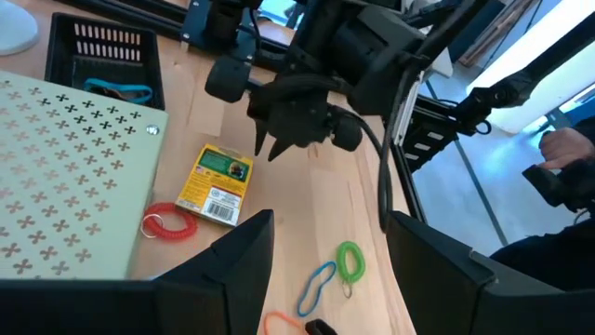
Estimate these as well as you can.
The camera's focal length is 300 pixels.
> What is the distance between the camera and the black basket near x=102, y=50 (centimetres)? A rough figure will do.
41cm
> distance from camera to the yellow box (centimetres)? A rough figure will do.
36cm
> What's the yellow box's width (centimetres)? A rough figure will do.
7cm
